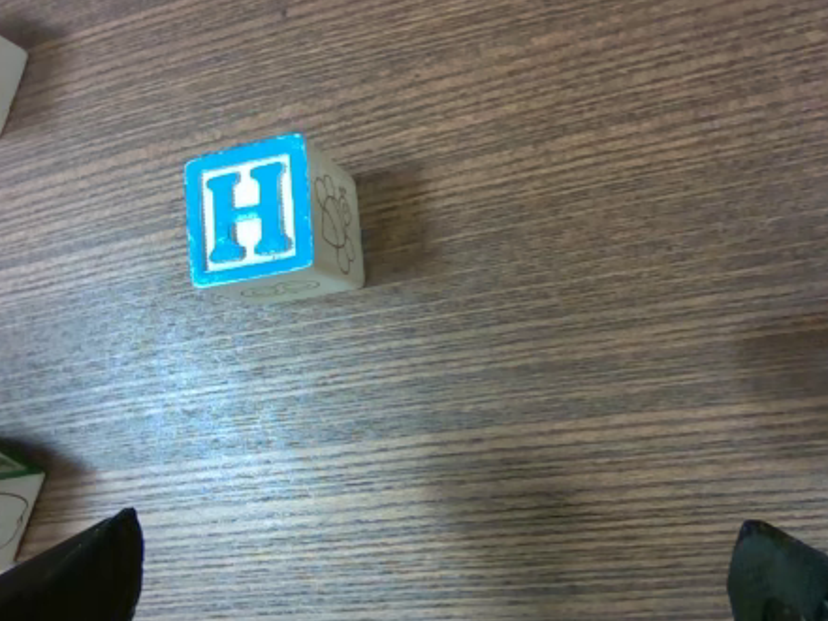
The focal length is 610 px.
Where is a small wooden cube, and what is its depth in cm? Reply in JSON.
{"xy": [273, 198], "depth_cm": 13.1}
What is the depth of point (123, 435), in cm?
17.1
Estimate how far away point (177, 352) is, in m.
0.17
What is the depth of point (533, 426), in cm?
14.3
